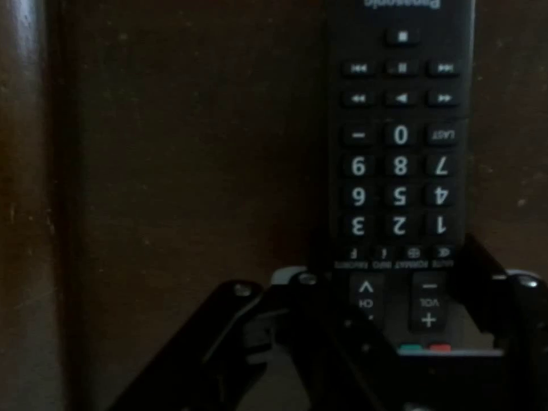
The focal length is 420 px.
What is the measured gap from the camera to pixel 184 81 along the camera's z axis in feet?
0.57

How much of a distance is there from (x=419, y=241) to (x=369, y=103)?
0.05m

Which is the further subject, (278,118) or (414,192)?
(278,118)

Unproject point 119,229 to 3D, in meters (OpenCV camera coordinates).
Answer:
(-0.065, 0.010, 0.184)

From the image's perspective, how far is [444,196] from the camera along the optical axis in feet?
0.46

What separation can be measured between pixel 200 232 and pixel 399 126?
0.303 ft

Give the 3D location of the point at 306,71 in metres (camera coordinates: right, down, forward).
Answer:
(0.013, -0.054, 0.167)

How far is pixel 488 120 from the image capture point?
0.16m

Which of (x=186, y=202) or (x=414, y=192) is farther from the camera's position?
(x=186, y=202)

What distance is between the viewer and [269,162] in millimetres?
173

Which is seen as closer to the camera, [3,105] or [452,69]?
[452,69]

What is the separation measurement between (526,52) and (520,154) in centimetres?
4.0

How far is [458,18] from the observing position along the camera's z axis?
13.3cm

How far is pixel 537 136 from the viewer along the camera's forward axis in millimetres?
161

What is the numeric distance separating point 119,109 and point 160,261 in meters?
0.07

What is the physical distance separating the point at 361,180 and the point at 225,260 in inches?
2.79

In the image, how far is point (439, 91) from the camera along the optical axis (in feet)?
0.45

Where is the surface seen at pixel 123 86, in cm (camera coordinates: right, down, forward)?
(-6.0, -4.8, 17.5)

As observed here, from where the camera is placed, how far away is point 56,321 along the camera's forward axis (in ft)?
0.59

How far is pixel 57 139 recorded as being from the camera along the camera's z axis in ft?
0.58

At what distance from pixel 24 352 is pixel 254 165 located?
116mm
